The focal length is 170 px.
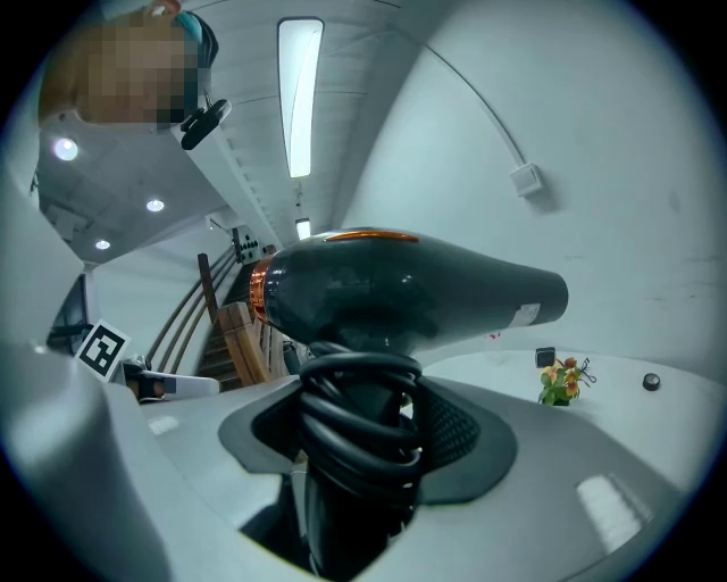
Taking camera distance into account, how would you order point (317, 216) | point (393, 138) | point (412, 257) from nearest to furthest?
point (412, 257)
point (393, 138)
point (317, 216)

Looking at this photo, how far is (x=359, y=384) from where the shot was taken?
0.269 ft

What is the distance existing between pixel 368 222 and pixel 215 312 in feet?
10.600

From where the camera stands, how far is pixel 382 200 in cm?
131.9

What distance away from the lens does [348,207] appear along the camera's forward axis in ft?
7.062

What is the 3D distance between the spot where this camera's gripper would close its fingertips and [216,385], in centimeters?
22.3

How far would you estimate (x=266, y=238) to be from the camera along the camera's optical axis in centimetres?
267.5

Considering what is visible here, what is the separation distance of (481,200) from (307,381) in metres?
0.817

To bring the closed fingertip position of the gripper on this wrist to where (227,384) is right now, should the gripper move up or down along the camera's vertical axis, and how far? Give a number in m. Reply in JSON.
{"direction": "down", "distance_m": 1.062}

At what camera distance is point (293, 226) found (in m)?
3.088

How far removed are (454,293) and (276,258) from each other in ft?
0.368

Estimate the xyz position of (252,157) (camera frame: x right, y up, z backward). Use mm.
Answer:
(-1045, 1252, -1218)

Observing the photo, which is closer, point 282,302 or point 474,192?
point 282,302

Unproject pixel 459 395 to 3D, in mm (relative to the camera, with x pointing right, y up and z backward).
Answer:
(46, -50, -68)

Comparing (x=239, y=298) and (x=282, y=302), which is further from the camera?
(x=239, y=298)

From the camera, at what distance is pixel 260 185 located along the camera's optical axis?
1657 millimetres

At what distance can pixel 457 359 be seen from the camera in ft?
2.193

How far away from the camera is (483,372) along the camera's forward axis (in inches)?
20.20

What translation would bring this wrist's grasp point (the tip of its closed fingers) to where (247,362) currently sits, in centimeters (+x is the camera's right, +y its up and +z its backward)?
(-74.3, -41.4, -83.3)

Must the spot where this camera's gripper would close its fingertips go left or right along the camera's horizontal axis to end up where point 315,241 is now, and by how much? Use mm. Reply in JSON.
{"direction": "left", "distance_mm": 21}

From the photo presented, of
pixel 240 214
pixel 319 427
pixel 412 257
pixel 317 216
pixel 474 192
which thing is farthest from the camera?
pixel 317 216

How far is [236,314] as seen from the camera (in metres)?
0.945

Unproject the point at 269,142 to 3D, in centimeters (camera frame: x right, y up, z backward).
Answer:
(-83.5, 131.5, -114.2)

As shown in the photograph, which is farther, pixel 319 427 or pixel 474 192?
pixel 474 192

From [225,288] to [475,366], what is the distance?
15.692 ft

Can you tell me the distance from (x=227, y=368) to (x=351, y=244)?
2567mm

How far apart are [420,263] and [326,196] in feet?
9.069
